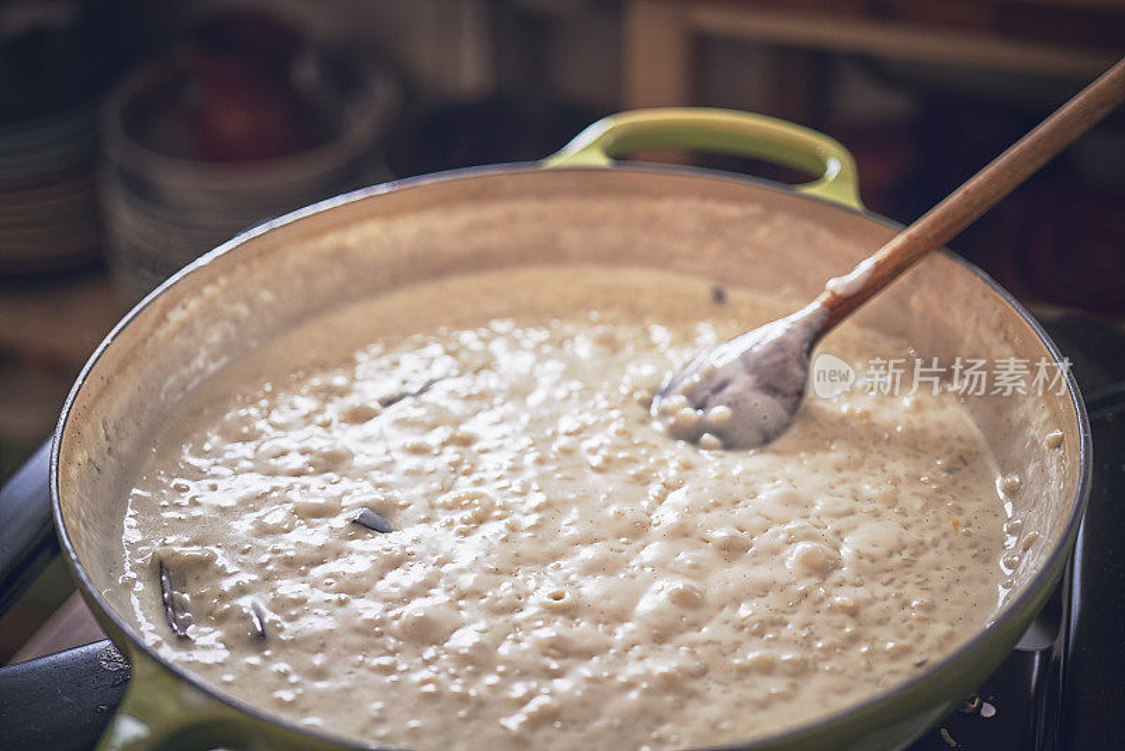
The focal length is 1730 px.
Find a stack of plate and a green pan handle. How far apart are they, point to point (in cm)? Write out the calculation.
Stack of plate: pixel (217, 191), depth ≈ 86.8 cm
Green pan handle: pixel (720, 141), depth ≈ 64.9 cm
Difference in the image plane ≈ 23.3 cm
Depth difference = 86.8 − 64.9 = 21.9 cm
Straight-line distance = √(difference in the image plane² + depth difference²) = √(23.3² + 21.9²) = 32.0 cm
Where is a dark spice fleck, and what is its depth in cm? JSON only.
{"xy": [170, 605], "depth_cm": 54.1}
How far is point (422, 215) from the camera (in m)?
0.65
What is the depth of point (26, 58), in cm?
90.9
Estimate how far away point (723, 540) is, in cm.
55.3
